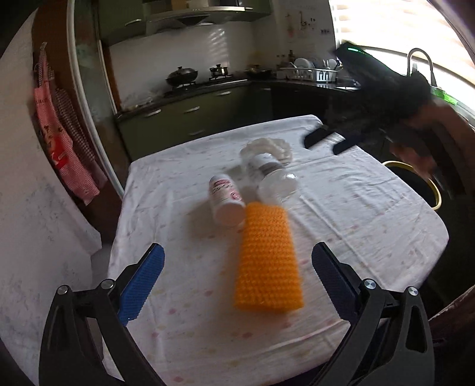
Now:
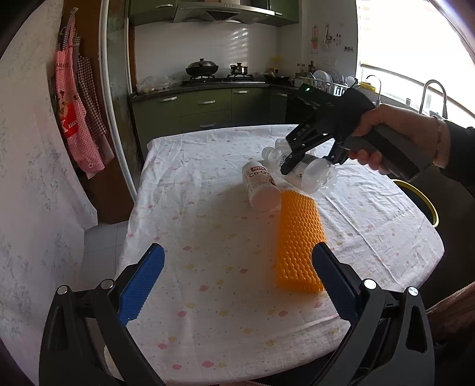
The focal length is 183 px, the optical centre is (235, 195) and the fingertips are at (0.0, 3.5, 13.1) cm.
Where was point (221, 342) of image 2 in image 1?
[189, 361]
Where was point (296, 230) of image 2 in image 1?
[258, 249]
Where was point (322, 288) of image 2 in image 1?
[292, 308]
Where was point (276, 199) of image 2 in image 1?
[240, 214]
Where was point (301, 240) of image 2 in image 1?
[262, 260]
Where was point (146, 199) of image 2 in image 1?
[124, 227]
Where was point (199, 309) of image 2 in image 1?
[168, 331]
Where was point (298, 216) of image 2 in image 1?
[261, 232]
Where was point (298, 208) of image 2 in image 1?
[262, 222]
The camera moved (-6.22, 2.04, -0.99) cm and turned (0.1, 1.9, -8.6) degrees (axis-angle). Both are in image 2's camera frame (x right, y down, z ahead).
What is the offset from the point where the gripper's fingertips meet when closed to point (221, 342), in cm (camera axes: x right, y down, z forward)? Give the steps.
In image 1: (189, 361)
Lens distortion: too large to triangulate
Depth ≈ 13.1 cm
Right of the camera ≈ -1.3 cm
Down from the camera ≈ 13.8 cm
Offset = (right, down, depth) - fingertips = (-1.3, 13.8, 13.1) - (0.0, 3.5, 13.1) = (-1.3, 10.3, 0.0) cm
If I closed now, would that point be between the fingertips? no
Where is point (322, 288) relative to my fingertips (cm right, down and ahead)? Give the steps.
In image 1: (292, 308)
Lens distortion: too large to triangulate
Depth ≈ 16.1 cm
Right of the camera ≈ 9.3 cm
Down from the camera ≈ 9.9 cm
Offset = (right, down, depth) - fingertips = (9.3, 9.9, 16.1) - (0.0, 3.5, 13.1) = (9.3, 6.4, 3.0) cm
If I closed now, would that point be between the fingertips? no
